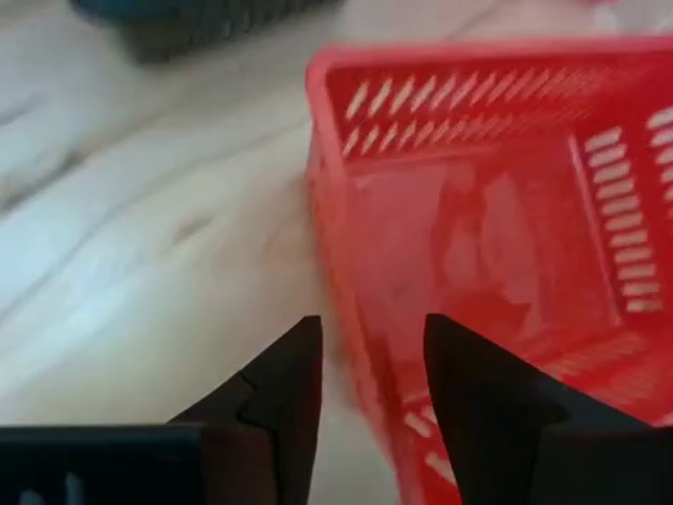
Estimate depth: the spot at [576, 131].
roughly 18.1 cm
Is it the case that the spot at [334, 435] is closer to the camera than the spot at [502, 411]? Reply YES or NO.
NO
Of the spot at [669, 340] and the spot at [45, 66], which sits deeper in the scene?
the spot at [669, 340]
